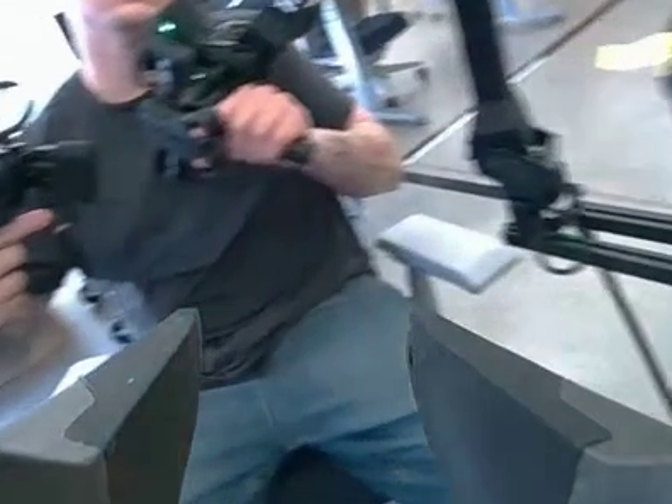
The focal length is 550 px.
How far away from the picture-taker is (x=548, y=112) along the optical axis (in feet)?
8.615

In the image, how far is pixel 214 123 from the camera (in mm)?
564

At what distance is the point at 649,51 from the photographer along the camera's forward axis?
2.715m

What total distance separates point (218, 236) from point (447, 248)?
1.194ft

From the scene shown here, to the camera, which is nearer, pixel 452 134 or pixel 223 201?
pixel 223 201

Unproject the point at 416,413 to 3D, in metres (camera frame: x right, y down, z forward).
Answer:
(0.090, 0.185, 0.657)

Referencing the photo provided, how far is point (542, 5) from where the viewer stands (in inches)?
146.89

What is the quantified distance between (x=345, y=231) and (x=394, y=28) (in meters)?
2.687

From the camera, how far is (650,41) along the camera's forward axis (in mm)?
2788

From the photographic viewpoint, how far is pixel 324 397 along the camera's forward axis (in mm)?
708

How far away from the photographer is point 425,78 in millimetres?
3556

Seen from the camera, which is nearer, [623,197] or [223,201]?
[223,201]

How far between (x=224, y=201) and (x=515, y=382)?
0.712 meters

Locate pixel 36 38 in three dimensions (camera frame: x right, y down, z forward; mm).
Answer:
(-1409, -1011, 2391)

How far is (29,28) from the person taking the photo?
236.8 centimetres

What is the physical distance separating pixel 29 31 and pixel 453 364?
290.4 centimetres

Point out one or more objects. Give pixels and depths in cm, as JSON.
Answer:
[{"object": "person", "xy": [209, 192], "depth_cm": 75.4}]

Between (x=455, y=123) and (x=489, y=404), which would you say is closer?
(x=489, y=404)
